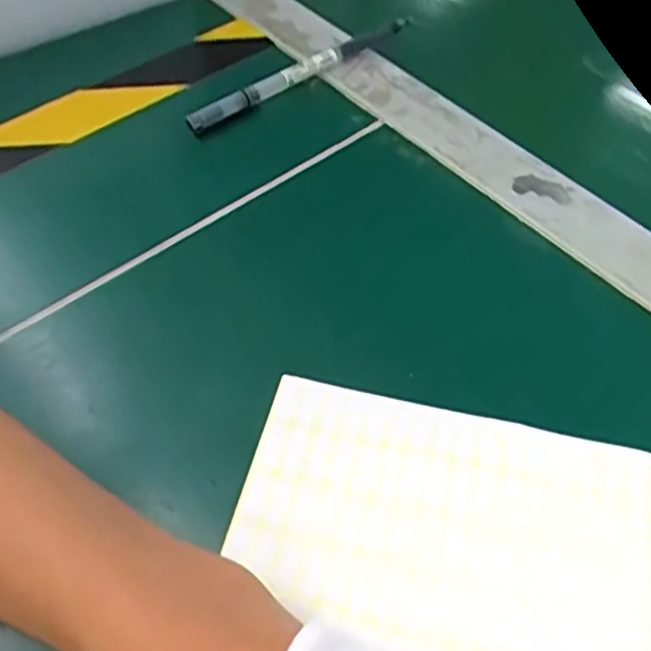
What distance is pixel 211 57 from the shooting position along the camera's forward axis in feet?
1.502

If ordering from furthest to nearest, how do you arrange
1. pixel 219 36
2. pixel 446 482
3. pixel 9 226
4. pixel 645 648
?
1. pixel 219 36
2. pixel 9 226
3. pixel 446 482
4. pixel 645 648

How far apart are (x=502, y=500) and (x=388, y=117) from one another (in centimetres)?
22.7

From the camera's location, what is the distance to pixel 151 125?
414 millimetres

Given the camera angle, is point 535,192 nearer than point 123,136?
Yes

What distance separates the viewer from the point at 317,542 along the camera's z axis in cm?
24.7

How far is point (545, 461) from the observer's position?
10.34 inches

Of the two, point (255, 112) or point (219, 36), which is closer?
point (255, 112)

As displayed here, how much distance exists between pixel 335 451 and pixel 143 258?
14.2 centimetres

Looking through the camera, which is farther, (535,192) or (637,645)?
(535,192)

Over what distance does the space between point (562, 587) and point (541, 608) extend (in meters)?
0.011

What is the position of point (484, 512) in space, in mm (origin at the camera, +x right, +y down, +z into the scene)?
(59, 69, 254)

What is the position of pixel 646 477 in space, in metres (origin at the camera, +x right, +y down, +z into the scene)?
(0.121, 0.057, 0.261)

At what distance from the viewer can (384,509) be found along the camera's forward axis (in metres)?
0.257

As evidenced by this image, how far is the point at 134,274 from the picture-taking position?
1.083ft

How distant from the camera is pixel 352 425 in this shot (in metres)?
0.273

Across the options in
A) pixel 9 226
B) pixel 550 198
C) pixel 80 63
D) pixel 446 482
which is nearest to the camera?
pixel 446 482

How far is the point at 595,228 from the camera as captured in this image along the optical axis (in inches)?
13.19

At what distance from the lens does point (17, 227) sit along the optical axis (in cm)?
39.4

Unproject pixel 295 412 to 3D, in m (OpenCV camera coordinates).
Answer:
(-0.012, 0.035, 0.277)

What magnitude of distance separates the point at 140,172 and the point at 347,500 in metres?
0.249

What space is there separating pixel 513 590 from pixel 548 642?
1.9cm

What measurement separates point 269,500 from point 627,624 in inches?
5.06
